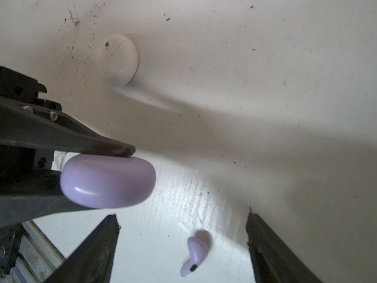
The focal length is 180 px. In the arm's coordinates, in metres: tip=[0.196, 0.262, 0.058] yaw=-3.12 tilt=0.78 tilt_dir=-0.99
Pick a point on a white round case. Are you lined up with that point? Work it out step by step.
White round case: at (120, 59)
Going straight down, the gripper lands at: (211, 201)
Error right in the image ≈ -0.078 m
Error up in the image ≈ 0.117 m
Image right, in the arm's axes = (cos(yaw), sin(yaw)) = (cos(-3.12), sin(-3.12)) = (-1.000, -0.022)
Image up, in the arm's axes = (-sin(yaw), cos(yaw)) = (0.022, -1.000)
Move = error right × image right + error up × image up = -0.078 × (-1.000, -0.022) + 0.117 × (0.022, -1.000) = (0.081, -0.115) m
New position = tip + move = (0.196, 0.262) + (0.081, -0.115) = (0.277, 0.147) m
Distance to move = √(0.081² + (-0.115)²) = 0.141 m
Lined up (within 0.02 m)? 0.141 ≥ 0.02, so no
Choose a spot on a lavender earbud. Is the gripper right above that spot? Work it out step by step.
Lavender earbud: at (195, 253)
Going straight down, the gripper lands at: (211, 201)
Error right in the image ≈ -0.010 m
Error up in the image ≈ -0.031 m
Image right, in the arm's axes = (cos(yaw), sin(yaw)) = (cos(-3.12), sin(-3.12)) = (-1.000, -0.022)
Image up, in the arm's axes = (-sin(yaw), cos(yaw)) = (0.022, -1.000)
Move = error right × image right + error up × image up = -0.010 × (-1.000, -0.022) + (-0.031) × (0.022, -1.000) = (0.009, 0.031) m
New position = tip + move = (0.196, 0.262) + (0.009, 0.031) = (0.205, 0.293) m
Distance to move = √(0.009² + 0.031²) = 0.032 m
Lined up (within 0.02 m)? 0.032 ≥ 0.02, so no
